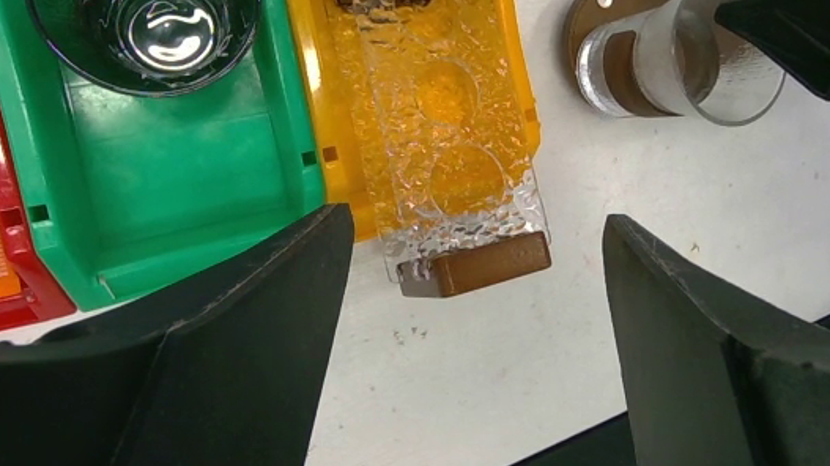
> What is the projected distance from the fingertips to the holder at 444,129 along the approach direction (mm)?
123 mm
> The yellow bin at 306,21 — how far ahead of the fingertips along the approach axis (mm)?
152 mm
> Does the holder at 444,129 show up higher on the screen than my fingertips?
Yes
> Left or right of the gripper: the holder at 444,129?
Left
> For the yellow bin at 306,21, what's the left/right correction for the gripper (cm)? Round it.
9 cm left
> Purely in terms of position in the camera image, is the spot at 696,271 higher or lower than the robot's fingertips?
Lower
